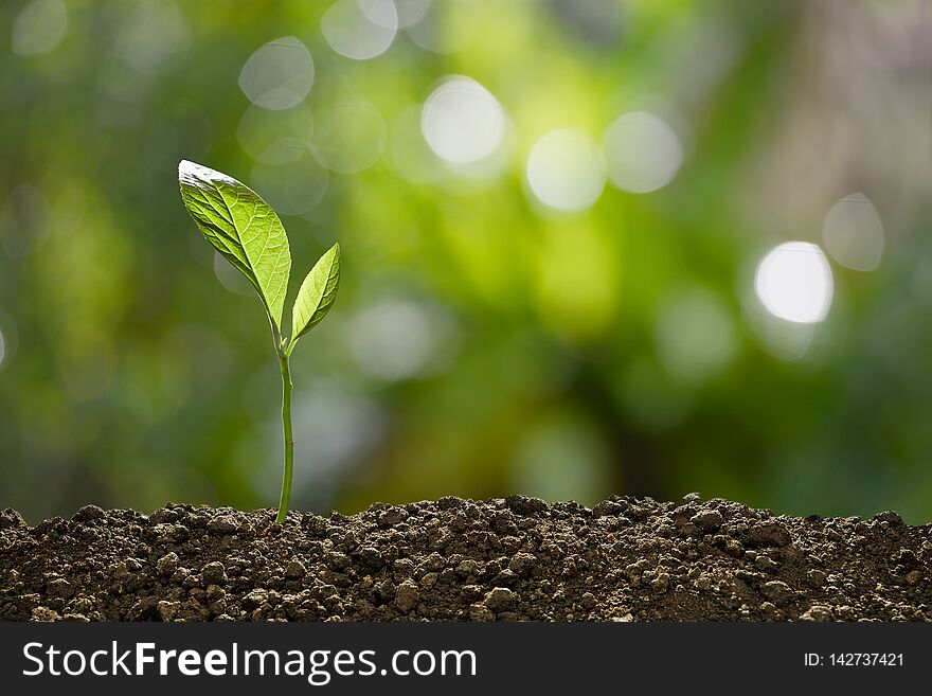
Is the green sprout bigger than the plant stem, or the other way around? The green sprout
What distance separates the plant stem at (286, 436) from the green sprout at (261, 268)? 4.6 centimeters
